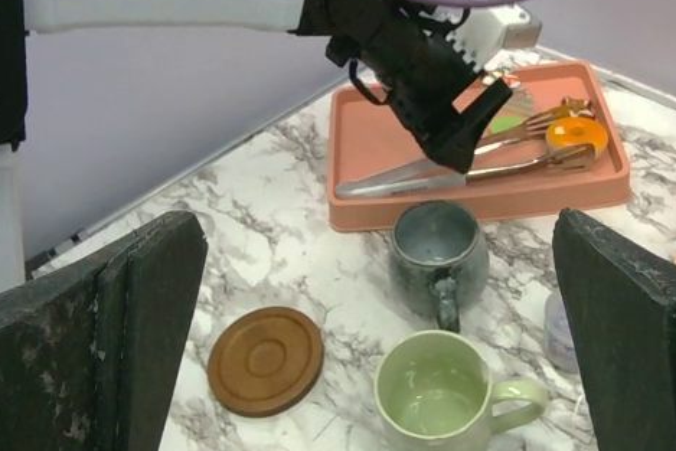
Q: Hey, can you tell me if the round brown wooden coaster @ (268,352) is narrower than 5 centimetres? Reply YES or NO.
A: NO.
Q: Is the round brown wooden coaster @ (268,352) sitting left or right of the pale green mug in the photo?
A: left
